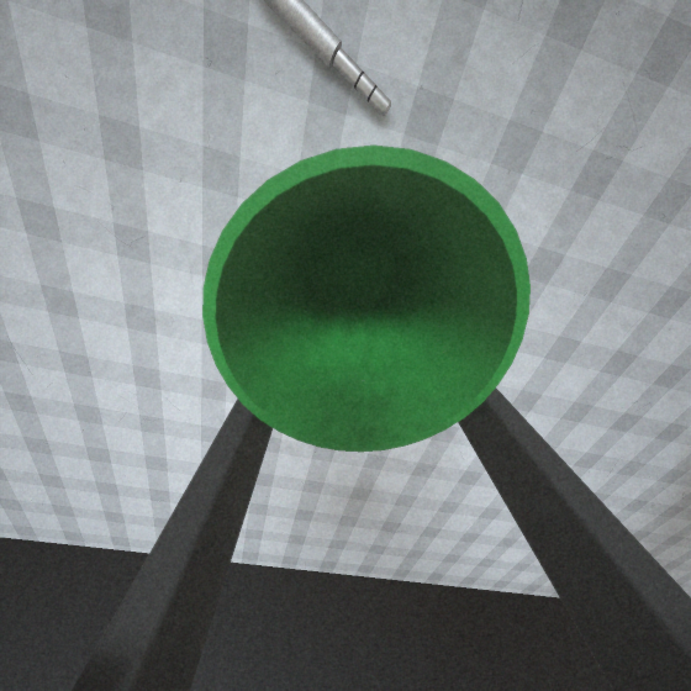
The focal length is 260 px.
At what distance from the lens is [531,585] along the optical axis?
35.1 centimetres

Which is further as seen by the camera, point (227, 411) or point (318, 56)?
point (227, 411)

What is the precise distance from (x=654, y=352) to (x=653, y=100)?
0.156m

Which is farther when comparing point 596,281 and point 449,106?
point 596,281

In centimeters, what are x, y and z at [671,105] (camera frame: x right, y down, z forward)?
(15.6, -11.5, 12.4)

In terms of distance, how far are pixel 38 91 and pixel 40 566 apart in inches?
22.54

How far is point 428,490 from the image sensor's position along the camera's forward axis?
0.254 metres

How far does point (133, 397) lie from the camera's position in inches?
7.81

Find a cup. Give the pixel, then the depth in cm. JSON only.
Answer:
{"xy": [365, 299], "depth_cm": 16.1}

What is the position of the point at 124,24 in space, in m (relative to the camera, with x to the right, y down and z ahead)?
(-0.093, -0.136, 0.109)

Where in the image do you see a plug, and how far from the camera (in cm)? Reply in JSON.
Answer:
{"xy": [328, 48], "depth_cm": 10.7}

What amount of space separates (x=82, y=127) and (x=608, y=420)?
0.394 m

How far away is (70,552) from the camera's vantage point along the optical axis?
0.385 m

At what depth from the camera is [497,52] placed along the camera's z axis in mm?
114

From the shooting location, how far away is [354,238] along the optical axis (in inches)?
5.70

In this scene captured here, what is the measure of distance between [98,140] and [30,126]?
0.030 metres

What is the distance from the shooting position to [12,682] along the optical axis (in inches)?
11.21

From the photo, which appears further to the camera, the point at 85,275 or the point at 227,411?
the point at 227,411

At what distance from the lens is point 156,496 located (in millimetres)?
253
